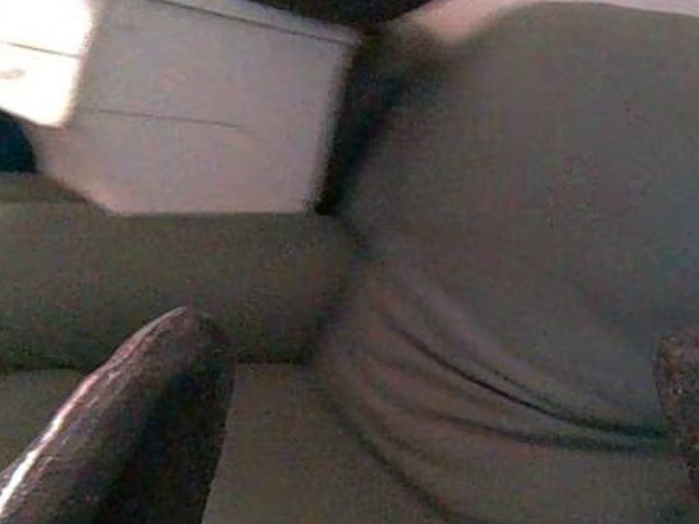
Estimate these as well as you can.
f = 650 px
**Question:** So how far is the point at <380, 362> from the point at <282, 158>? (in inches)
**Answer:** 14.1

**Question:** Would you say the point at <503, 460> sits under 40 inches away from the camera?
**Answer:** yes

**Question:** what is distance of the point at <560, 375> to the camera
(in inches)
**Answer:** 25.7

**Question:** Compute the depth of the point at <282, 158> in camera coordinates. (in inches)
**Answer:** 39.0

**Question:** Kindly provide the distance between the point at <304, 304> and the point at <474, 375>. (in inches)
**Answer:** 11.4

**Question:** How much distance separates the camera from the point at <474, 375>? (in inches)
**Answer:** 28.2

